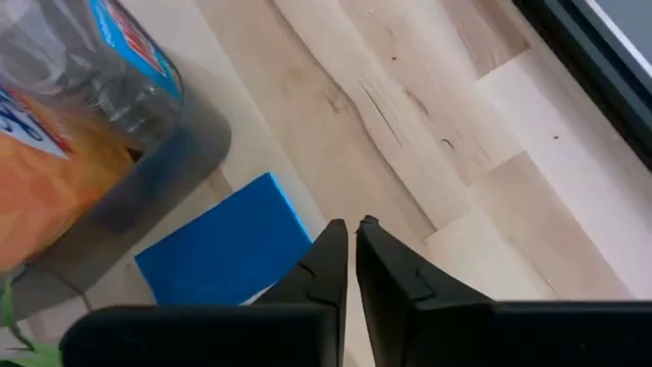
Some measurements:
The actual distance between pixel [574, 258] and pixel [589, 287] is close to 0.02 meters.
The distance of pixel [585, 58] from pixel [262, 156] is about 0.22 meters.
From where the picture was taken, pixel [574, 258] is about 0.20 meters away.
The segment joining pixel [434, 157] and pixel [647, 147] has a length of 0.12 meters.
Judging by eye, pixel [585, 58] is 0.21 meters from the camera.
